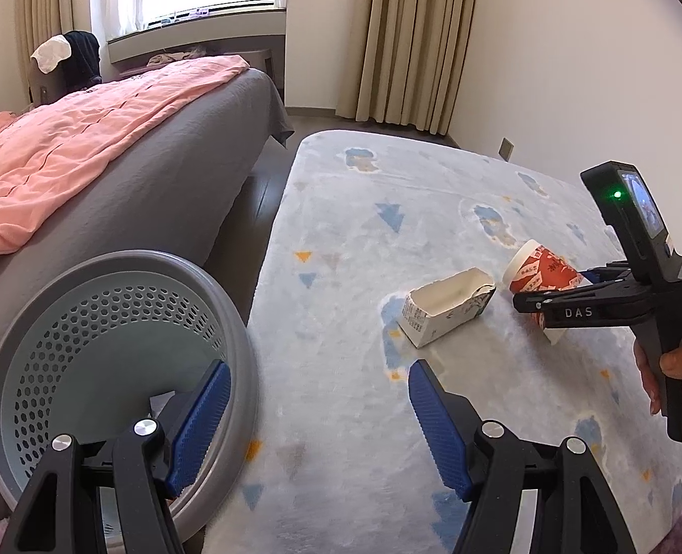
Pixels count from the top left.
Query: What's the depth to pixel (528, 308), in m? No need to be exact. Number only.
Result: 0.23
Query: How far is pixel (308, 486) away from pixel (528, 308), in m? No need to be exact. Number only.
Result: 0.22
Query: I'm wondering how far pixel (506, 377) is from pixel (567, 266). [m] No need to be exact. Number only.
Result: 0.12
